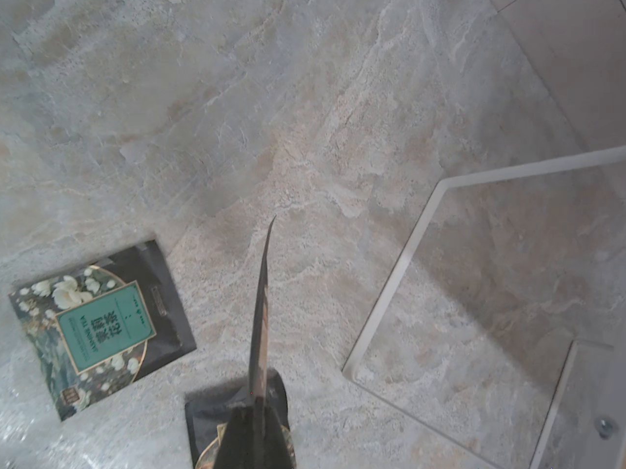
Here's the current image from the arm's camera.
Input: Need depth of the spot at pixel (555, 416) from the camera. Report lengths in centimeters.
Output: 43.1 cm, roughly.
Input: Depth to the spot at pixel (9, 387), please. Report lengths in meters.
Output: Close to 0.161 m.
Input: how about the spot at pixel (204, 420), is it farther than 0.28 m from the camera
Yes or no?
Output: No
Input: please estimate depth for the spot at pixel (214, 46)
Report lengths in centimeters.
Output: Its depth is about 22.9 cm.
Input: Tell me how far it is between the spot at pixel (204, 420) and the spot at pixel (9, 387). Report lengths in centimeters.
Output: Around 11.9 cm, point to point.
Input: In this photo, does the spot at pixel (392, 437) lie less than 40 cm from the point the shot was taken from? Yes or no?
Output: Yes
